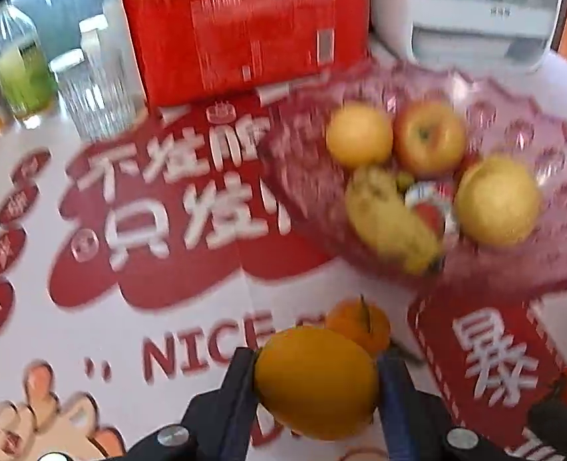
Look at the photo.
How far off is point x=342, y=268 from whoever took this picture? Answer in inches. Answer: 11.5 inches or so.
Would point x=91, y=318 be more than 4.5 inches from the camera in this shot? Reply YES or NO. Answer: YES
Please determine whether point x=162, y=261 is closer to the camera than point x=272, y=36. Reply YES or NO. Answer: YES
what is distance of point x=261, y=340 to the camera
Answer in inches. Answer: Maybe 10.1 inches.
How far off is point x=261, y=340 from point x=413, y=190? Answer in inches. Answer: About 7.1 inches.
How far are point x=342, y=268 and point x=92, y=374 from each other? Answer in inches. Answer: About 7.6 inches.
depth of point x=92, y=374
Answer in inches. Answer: Depth: 9.6 inches.
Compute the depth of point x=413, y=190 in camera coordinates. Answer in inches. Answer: Around 13.2 inches.
